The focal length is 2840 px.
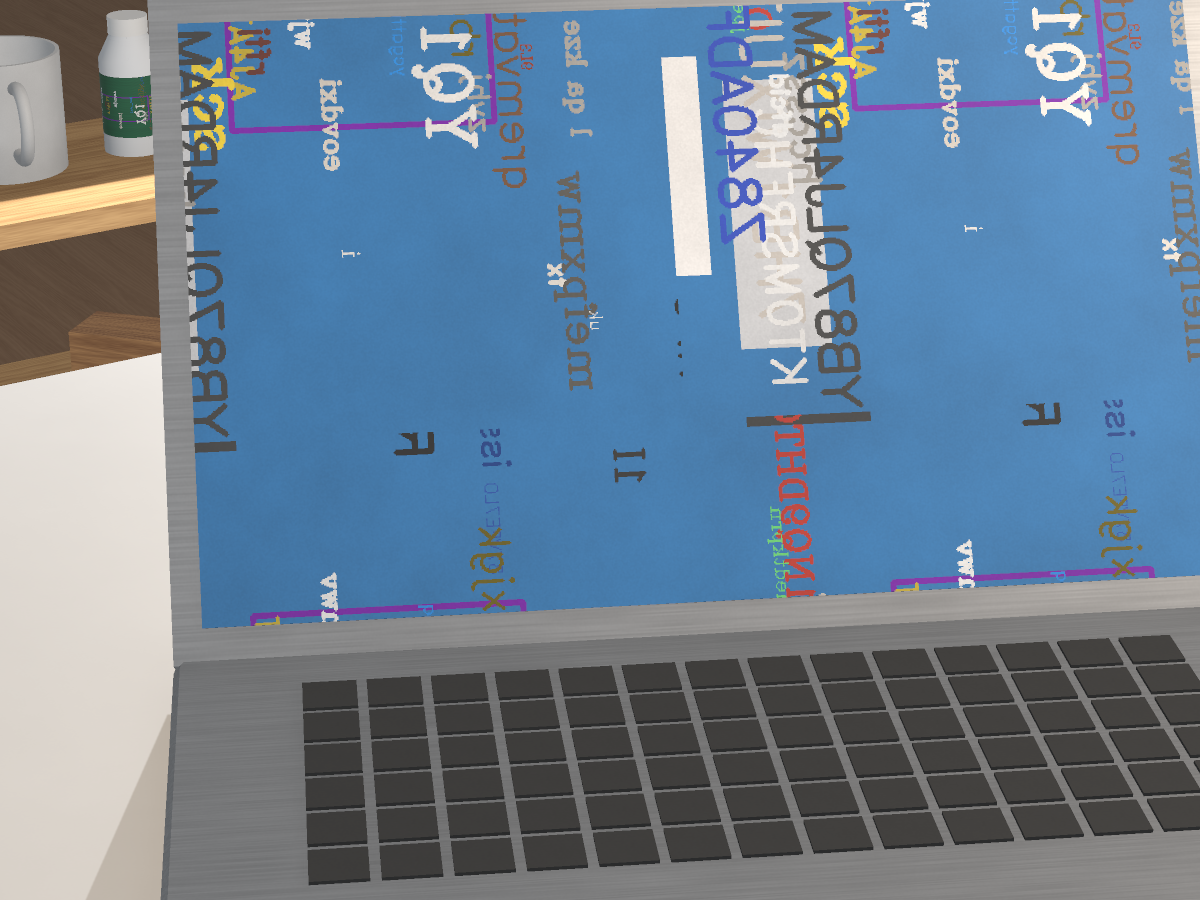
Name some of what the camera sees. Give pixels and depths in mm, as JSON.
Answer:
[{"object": "laptop", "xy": [681, 448], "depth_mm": 877}]

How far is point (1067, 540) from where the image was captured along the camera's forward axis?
2.899 ft

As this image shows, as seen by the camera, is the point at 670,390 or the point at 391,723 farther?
the point at 670,390

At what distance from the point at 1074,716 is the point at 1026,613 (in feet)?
0.22

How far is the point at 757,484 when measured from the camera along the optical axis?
2.880 feet

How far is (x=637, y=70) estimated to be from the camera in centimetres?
89.7

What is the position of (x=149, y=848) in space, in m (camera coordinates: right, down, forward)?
(-0.123, 0.109, 0.778)

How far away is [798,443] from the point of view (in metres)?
0.88

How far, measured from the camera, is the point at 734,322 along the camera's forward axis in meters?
0.89

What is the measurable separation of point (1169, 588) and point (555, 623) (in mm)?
192

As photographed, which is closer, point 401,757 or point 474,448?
point 401,757

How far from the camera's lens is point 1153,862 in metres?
0.75

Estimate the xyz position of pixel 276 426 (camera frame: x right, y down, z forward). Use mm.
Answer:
(-99, -7, 867)

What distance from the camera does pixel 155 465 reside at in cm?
102.0

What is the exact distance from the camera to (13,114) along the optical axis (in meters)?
2.07

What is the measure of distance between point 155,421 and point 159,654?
191 millimetres

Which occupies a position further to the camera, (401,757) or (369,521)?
(369,521)
